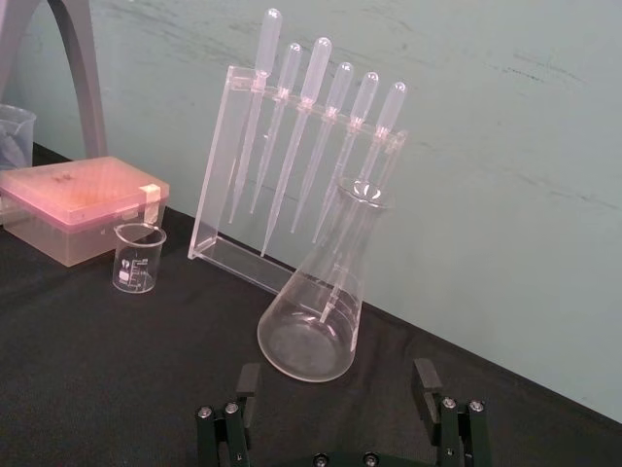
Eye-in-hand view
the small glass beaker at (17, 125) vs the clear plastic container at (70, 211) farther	The small glass beaker.
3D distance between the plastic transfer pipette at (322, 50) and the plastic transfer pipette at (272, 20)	46 mm.
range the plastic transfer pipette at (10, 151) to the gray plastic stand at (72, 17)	162 mm.
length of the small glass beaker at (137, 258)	60 mm.
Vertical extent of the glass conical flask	150 mm.
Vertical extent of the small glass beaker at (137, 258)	49 mm.
